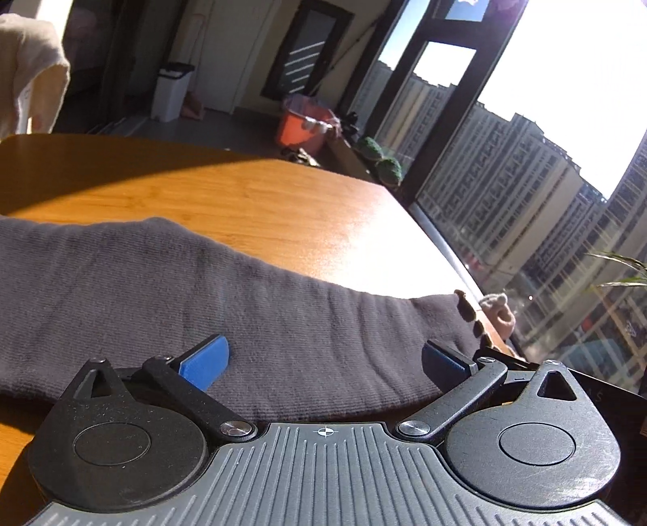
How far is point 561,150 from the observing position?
77.7 centimetres

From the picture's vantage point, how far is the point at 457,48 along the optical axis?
119.5cm

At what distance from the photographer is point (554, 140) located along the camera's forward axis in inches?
31.31

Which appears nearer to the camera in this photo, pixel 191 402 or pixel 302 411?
pixel 191 402

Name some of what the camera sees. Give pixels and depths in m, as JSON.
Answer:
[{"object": "folded garment", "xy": [170, 291], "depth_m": 0.161}, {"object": "wooden counter", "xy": [251, 194], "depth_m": 0.298}]

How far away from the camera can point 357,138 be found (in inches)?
76.08

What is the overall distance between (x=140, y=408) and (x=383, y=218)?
36.5 cm

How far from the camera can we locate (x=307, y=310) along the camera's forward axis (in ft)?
0.636

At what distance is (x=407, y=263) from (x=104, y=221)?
0.968 ft

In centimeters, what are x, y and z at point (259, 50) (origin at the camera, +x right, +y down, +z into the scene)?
(-49.3, -165.3, 183.1)

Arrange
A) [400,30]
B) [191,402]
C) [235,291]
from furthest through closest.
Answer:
1. [400,30]
2. [235,291]
3. [191,402]

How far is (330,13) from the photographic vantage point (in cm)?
173.3

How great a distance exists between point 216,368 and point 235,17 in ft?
8.006

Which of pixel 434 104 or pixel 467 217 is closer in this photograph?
pixel 467 217

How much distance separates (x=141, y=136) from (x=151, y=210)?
1.611m

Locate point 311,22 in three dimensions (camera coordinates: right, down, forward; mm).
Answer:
(-104, -1902, 1771)

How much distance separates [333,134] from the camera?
1932 millimetres

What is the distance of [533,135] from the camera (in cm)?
87.2
